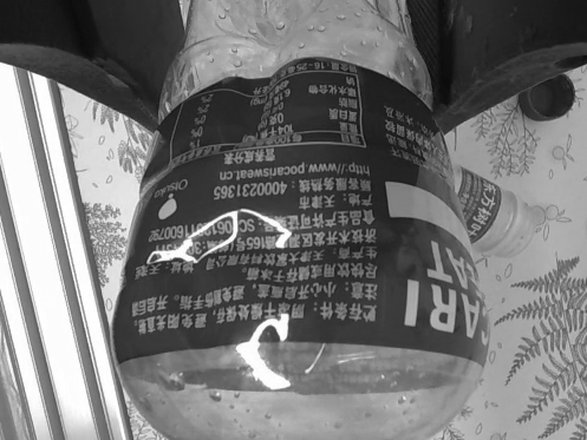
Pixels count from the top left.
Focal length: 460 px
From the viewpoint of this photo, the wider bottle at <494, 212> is 257mm away.
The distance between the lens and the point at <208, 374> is 62mm.
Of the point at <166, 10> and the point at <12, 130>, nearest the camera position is the point at <166, 10>.
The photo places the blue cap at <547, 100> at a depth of 288mm.
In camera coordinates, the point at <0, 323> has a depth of 300mm.
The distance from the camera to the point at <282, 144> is 65mm.
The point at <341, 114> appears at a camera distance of 68mm.
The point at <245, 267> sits 60mm from the camera.
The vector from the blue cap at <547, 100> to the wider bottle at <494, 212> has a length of 93mm.
